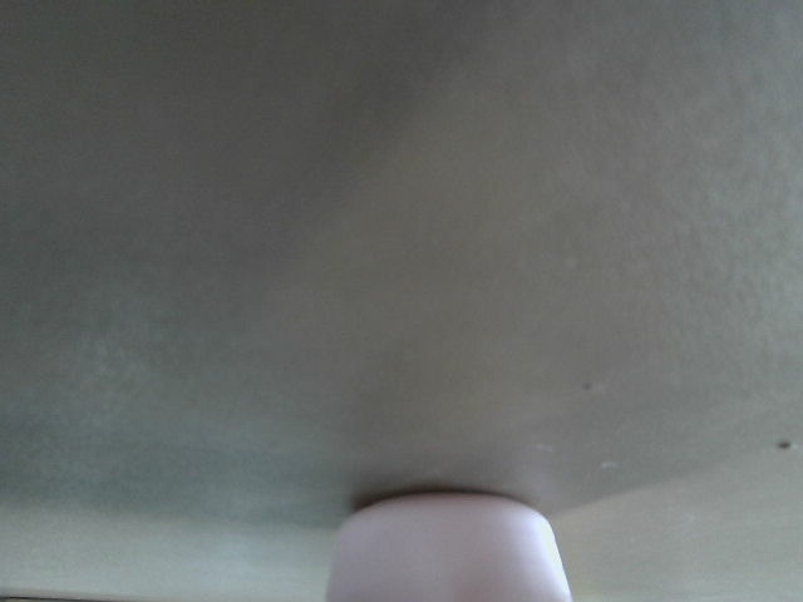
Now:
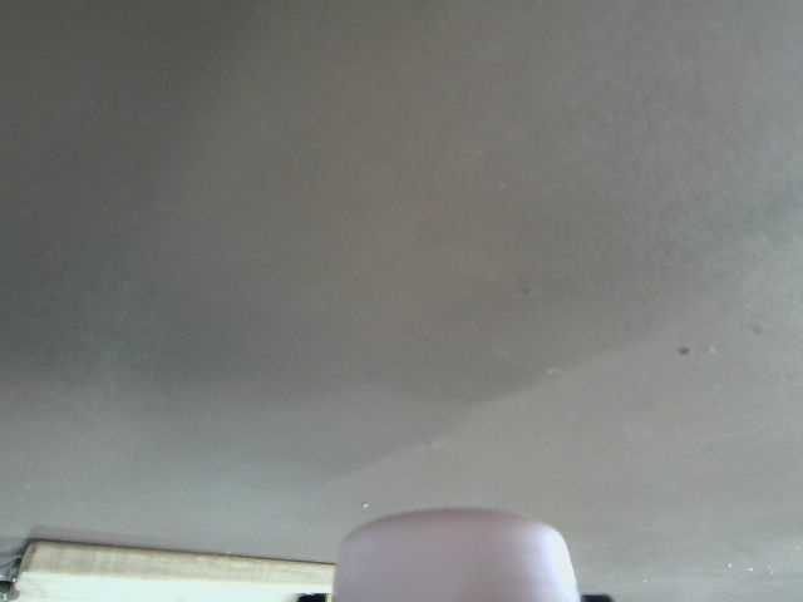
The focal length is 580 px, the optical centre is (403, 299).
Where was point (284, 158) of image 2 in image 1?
[231, 229]
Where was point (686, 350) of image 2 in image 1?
[787, 444]
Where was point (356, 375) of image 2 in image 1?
[356, 468]
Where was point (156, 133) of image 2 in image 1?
[20, 196]
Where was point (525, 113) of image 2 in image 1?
[624, 161]
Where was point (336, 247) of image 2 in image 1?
[322, 339]
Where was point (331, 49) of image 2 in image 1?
[294, 58]
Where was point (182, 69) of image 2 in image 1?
[37, 96]
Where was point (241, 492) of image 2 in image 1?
[228, 563]
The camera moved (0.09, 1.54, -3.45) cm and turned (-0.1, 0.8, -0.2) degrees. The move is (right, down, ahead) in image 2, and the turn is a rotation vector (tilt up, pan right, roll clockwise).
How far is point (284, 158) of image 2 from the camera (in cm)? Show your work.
Match in image 1: (231, 229)
Lens distortion: small
Without the rotation = (231, 229) rotated by (0.1, -0.8, 0.2) degrees = (222, 227)
Parallax in y = 227 - 158 = 69 px
Pixels from centre = 227 - 299 = -72 px
Depth = (focal length · move down - pixels from centre · move ahead) / parallax = (580 · 1.54 - (-72) · (-3.45)) / 69 = (893.2 - 248.4) / 69 = 644.8 / 69 = 9.3 cm
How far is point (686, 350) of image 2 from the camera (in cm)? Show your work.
Match in image 1: (787, 444)
Lens distortion: small
Without the rotation = (787, 444) rotated by (0.1, -0.8, 0.2) degrees = (775, 443)
Parallax in y = 443 - 350 = 93 px
Pixels from centre = 443 - 299 = 144 px
Depth = (focal length · move down - pixels from centre · move ahead) / parallax = (580 · 1.54 - 144 · (-3.45)) / 93 = (893.2 - (-496.8)) / 93 = 1390 / 93 = 14.9 cm
